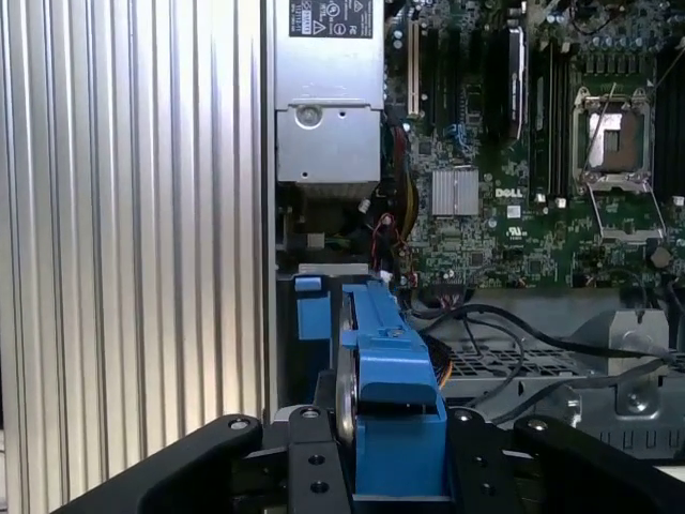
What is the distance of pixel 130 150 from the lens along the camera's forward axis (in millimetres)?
408

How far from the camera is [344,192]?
0.932ft

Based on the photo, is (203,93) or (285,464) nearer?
(285,464)

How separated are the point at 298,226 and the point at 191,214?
16.3cm

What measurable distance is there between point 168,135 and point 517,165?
337 mm

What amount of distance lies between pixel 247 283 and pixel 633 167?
0.39 m

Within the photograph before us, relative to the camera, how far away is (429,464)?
10.5cm

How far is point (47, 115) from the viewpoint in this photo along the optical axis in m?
0.40

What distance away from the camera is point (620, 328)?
0.33m

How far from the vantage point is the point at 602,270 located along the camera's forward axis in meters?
0.41

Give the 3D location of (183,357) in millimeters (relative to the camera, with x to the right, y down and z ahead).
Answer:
(-159, 94, 420)

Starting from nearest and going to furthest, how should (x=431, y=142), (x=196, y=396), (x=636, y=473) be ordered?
(x=636, y=473), (x=431, y=142), (x=196, y=396)

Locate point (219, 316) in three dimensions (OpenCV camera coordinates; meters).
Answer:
(-0.122, 0.054, 0.419)

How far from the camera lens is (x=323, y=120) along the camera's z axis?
25.4 centimetres

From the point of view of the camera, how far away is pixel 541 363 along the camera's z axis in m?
0.36

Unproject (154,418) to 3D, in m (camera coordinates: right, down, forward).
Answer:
(-0.189, 0.156, 0.420)

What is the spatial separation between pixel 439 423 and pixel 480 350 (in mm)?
321

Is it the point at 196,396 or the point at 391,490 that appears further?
the point at 196,396

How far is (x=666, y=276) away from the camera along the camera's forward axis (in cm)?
41.0

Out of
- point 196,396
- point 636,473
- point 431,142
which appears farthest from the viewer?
point 196,396

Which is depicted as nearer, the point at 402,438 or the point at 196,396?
the point at 402,438

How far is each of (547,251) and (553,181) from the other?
0.07 metres

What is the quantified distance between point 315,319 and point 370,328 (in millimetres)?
127
